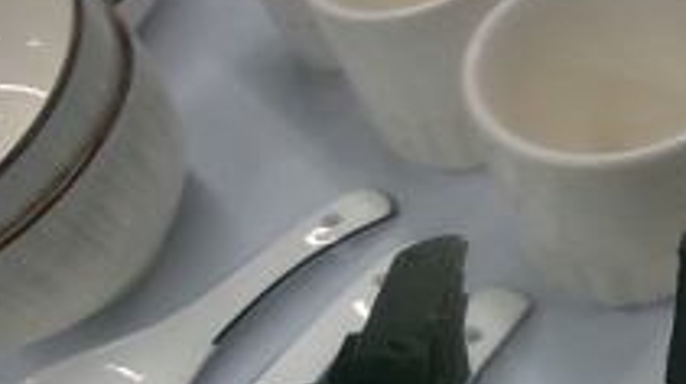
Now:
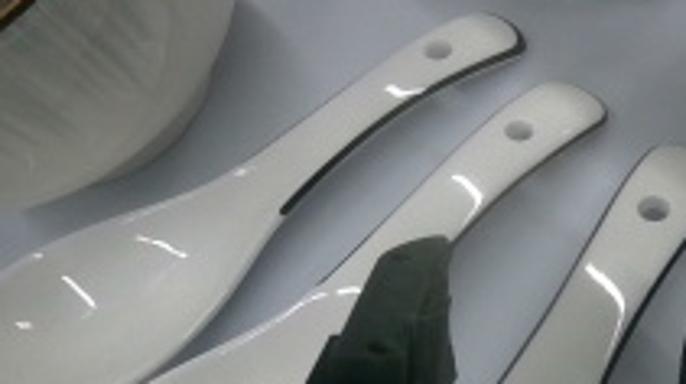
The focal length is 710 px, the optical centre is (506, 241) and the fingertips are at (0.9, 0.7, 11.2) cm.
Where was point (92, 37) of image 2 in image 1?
[74, 229]
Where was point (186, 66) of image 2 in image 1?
[144, 239]
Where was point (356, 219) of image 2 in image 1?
[271, 345]
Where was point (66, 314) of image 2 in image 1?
out of view
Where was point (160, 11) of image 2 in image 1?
[126, 208]
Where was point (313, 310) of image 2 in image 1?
out of view
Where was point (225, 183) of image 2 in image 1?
[174, 321]
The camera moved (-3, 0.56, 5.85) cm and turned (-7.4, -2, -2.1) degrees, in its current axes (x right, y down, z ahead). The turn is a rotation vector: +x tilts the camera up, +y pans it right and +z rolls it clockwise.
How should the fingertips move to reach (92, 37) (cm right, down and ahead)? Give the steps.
Same point in image 1: (74, 229)
Lens distortion: small
With the camera's turn undone = (74, 229) rotated by (7.4, 2, 2.1) degrees = (105, 122)
Shift in y = 122 - 37 = 85 px
Pixels from centre = 122 - 241 = -119 px
Depth = (focal length × move down - pixels from centre × move ahead) / shift = (710 × 0.56 - (-119) × 5.85) / 85 = (397.6 - (-696.15)) / 85 = 1093.75 / 85 = 12.9 cm
Right of the camera = (x - centre x) × depth / focal length = (92 - 506) × 12.9 / 710 = -7.5 cm
Down from the camera = (y - centre y) × depth / focal length = (37 - 241) × 12.9 / 710 = -3.7 cm
From the fingertips = (right, down, depth) - fingertips = (-7.5, -3.7, 12.9) - (0.9, 0.7, 11.2) = (-8.4, -4.4, 1.7) cm
Between the fingers? no
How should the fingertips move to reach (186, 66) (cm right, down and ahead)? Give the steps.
Same point in image 1: (144, 239)
Lens distortion: small
With the camera's turn undone = (144, 239) rotated by (7.4, 2, 2.1) degrees = (173, 135)
Shift in y = 135 - 66 = 69 px
Pixels from centre = 135 - 241 = -106 px
Depth = (focal length × move down - pixels from centre × move ahead) / shift = (710 × 0.56 - (-106) × 5.85) / 69 = (397.6 - (-620.1)) / 69 = 1017.7 / 69 = 14.7 cm
Right of the camera = (x - centre x) × depth / focal length = (186 - 506) × 14.7 / 710 = -6.6 cm
Down from the camera = (y - centre y) × depth / focal length = (66 - 241) × 14.7 / 710 = -3.6 cm
From the fingertips = (right, down, depth) - fingertips = (-6.6, -3.6, 14.7) - (0.9, 0.7, 11.2) = (-7.5, -4.3, 3.5) cm
Between the fingers? no
